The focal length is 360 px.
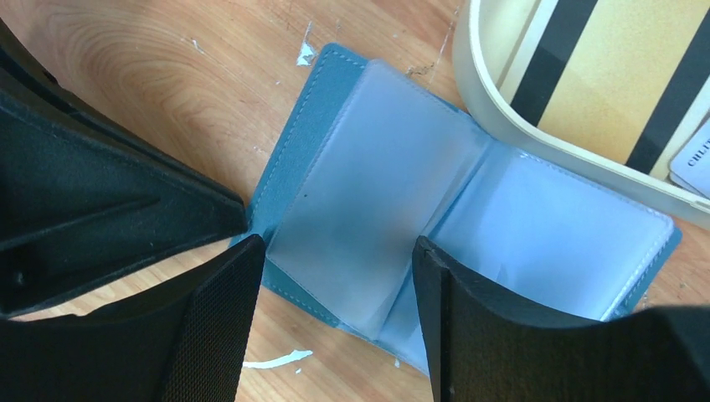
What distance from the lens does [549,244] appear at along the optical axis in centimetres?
13.7

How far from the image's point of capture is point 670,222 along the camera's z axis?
0.436ft

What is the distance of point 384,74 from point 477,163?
51 mm

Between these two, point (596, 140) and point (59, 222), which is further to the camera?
point (596, 140)

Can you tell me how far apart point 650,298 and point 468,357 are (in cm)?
12.2

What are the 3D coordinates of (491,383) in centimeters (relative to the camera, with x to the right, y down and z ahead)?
(2.6, 3.4, 6.6)

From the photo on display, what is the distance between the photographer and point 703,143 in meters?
0.130

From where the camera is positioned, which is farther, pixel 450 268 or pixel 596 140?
pixel 596 140

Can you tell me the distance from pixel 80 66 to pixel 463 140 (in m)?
0.168

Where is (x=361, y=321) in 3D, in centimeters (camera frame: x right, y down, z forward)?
(0.4, 5.1, 15.0)

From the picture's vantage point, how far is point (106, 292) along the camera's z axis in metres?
0.170

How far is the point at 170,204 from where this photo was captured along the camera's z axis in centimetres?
13.3

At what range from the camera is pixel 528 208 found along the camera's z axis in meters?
0.137

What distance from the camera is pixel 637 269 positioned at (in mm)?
134

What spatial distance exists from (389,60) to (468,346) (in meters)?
0.112

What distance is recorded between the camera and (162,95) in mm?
156

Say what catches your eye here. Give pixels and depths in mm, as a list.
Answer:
- teal-blue card holder [292,142]: 151 mm
- beige oval tray [502,109]: 105 mm

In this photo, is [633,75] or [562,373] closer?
[562,373]
